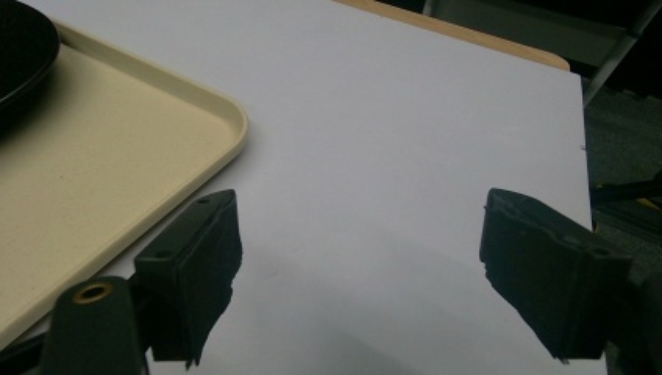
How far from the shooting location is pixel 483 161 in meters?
0.23

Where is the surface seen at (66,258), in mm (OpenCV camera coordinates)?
(-119, 32, 152)

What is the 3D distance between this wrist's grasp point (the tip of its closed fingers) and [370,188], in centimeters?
9.6

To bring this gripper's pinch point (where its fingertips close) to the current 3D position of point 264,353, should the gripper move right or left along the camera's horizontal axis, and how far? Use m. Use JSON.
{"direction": "left", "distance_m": 0.036}

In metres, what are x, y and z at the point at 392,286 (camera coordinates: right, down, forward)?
(0.031, 0.049, 0.167)

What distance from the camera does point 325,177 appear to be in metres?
0.21

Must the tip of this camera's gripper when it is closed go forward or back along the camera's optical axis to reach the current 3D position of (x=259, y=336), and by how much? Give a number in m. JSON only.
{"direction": "forward", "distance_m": 0.031}

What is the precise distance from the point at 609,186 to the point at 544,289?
1468 mm

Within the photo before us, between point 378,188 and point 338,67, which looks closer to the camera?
point 378,188

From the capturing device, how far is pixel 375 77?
289 millimetres

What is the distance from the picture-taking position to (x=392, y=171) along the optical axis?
0.22m

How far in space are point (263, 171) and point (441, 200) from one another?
110 millimetres

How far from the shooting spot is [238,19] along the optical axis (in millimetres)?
326

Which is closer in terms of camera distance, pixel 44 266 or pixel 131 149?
pixel 44 266

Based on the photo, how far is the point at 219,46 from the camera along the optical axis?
0.29 metres

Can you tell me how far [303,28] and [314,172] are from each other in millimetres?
190

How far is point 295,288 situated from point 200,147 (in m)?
0.11

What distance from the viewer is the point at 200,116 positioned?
0.733 ft

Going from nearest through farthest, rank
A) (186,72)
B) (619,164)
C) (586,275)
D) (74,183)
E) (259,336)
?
1. (586,275)
2. (259,336)
3. (74,183)
4. (186,72)
5. (619,164)

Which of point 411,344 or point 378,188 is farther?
point 378,188

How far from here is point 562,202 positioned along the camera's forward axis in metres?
0.22

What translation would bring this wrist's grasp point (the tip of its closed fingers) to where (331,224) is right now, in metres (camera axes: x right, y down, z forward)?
(-0.008, 0.014, 0.074)

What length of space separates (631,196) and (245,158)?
1448mm

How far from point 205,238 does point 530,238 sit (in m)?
0.07

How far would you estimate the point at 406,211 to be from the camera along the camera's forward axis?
0.20 m

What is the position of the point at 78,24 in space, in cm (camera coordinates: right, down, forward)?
(-21.5, -13.9, 28.8)

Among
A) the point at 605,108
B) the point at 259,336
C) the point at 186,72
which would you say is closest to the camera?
the point at 259,336
